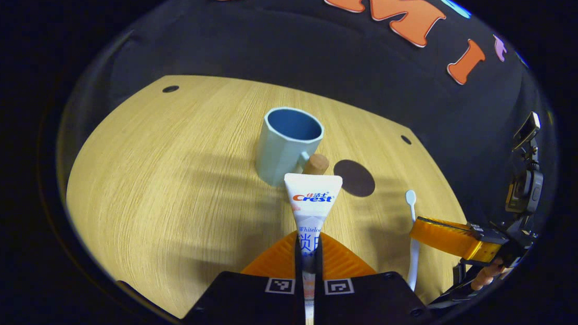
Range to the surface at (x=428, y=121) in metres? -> 0.459 m
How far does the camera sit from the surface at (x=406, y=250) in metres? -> 0.212 m
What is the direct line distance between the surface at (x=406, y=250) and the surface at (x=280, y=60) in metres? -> 0.678 m
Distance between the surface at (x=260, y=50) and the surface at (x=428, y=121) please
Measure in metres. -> 0.685 m
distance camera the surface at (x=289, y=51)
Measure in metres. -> 0.426 m
